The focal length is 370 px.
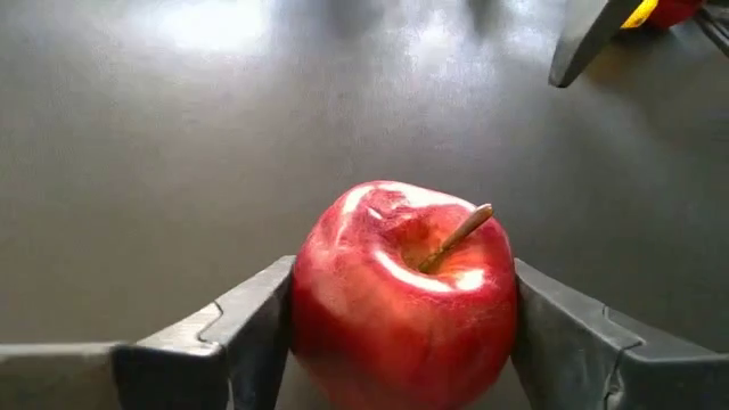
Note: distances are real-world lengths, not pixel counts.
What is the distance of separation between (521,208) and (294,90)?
14.9cm

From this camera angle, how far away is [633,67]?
29.6cm

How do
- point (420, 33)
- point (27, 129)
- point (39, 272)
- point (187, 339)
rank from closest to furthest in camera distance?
point (187, 339) → point (39, 272) → point (27, 129) → point (420, 33)

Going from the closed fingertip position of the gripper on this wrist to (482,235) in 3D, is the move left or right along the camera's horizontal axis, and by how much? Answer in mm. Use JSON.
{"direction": "right", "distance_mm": 20}

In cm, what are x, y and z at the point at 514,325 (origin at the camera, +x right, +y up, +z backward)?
(3.4, -2.7, -8.6)

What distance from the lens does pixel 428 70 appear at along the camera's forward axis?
0.837 ft

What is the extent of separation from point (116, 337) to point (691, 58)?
0.46 metres

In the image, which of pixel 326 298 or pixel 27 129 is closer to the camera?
pixel 326 298

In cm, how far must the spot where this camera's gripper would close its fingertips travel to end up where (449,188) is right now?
10.1

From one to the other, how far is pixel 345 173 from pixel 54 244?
131mm

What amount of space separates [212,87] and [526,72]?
0.22 m

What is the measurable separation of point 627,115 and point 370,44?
189mm

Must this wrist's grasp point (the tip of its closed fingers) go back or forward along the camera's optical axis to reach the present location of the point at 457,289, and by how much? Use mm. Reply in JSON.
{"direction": "back", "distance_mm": 27}

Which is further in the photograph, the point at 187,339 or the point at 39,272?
the point at 39,272

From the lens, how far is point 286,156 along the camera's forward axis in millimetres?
196

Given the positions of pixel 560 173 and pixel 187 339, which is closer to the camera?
pixel 187 339

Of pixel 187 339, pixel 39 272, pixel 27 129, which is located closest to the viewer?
pixel 187 339

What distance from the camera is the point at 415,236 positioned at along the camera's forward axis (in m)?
0.10

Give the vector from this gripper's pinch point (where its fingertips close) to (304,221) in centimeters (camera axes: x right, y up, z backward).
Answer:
(-4.0, 1.3, -6.6)

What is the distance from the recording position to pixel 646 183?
224 mm

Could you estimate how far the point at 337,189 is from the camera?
0.619 feet

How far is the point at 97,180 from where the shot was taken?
6.78 inches

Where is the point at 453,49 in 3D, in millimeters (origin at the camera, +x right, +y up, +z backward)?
(64, 118, -273)

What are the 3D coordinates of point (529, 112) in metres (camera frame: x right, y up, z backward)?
(0.108, 0.065, -0.245)

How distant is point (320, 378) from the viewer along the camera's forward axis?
9.2 centimetres

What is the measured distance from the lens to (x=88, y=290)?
5.71 inches

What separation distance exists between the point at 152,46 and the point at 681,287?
33.0cm
